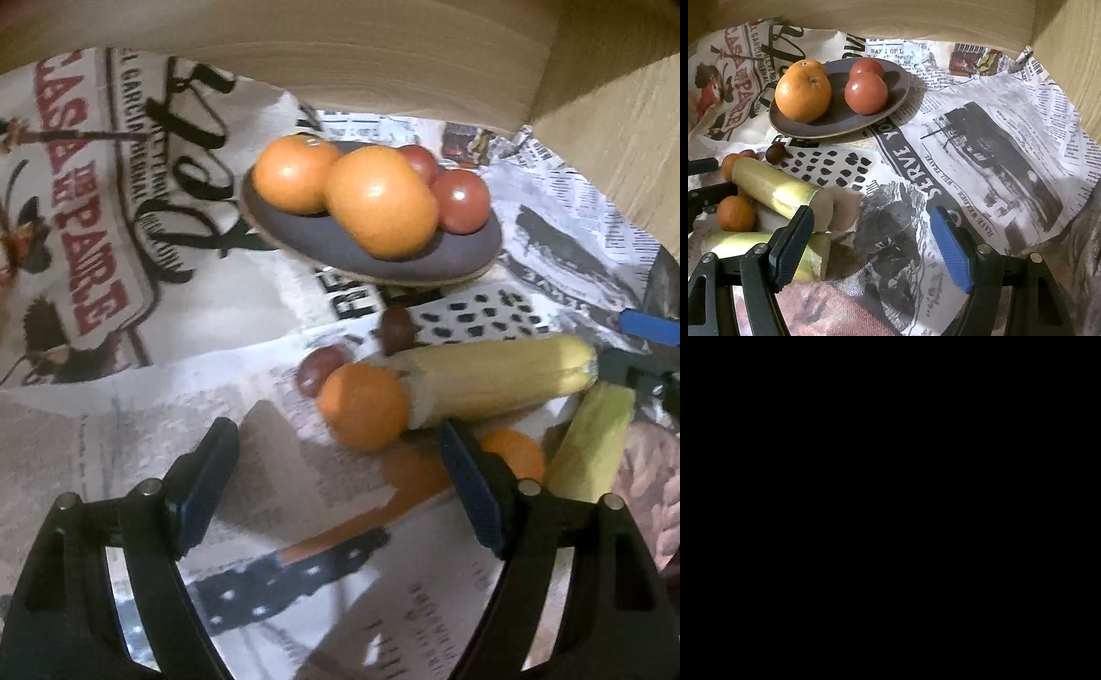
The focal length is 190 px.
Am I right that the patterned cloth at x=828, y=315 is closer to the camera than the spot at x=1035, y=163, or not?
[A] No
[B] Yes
B
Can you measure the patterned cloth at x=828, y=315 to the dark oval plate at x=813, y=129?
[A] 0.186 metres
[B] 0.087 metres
A
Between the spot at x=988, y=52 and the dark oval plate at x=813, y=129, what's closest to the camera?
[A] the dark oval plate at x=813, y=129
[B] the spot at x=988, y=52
A
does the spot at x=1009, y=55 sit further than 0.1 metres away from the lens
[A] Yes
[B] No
A
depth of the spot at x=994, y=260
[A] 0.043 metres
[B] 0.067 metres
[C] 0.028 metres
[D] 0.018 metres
B
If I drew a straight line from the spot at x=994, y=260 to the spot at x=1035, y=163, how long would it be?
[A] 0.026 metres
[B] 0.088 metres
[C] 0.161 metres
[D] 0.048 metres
C
